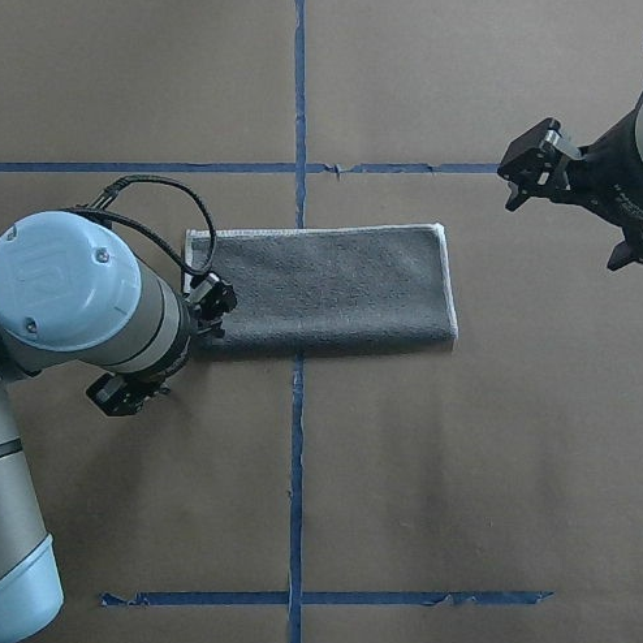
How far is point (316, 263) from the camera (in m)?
0.851
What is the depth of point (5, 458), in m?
0.534
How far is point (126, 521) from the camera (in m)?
0.780
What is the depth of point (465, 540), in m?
0.772
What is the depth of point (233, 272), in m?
0.846
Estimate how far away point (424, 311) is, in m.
0.829
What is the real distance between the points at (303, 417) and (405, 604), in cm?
17.9
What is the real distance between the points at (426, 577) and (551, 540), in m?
0.111
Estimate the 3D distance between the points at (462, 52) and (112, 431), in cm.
51.6
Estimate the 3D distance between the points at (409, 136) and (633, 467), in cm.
37.8
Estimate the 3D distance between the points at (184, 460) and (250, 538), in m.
0.089
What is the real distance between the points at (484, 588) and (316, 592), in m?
0.140
